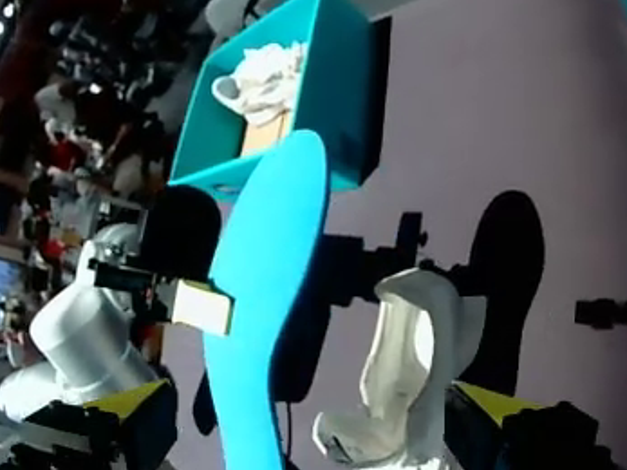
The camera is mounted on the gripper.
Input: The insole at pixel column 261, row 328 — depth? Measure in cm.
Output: roughly 18.8 cm
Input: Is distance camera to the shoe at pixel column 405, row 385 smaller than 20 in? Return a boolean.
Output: true
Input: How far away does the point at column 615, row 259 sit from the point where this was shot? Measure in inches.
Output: roughly 11.0 in
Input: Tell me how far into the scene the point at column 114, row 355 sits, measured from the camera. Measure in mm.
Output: roughly 384 mm
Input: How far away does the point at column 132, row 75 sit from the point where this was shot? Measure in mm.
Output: roughly 4072 mm
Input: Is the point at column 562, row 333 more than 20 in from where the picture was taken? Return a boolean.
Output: false
